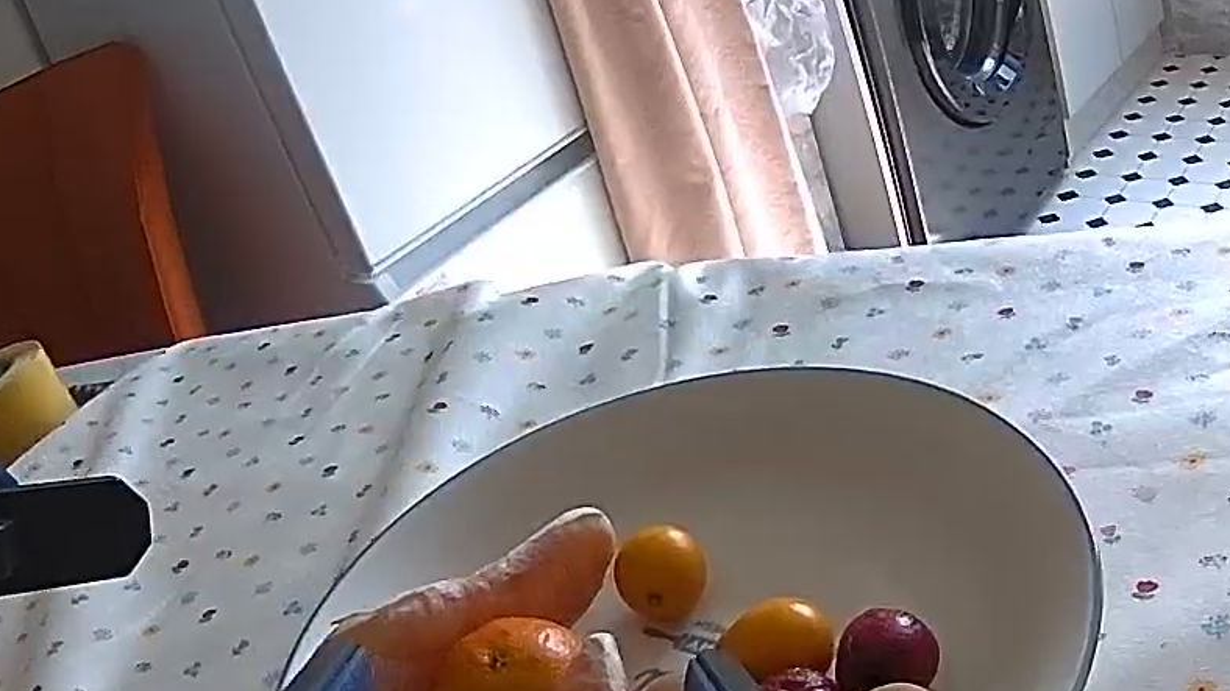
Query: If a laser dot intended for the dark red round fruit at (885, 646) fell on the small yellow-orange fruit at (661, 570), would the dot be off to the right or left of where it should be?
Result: left
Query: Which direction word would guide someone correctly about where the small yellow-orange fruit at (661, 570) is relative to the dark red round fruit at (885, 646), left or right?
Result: left
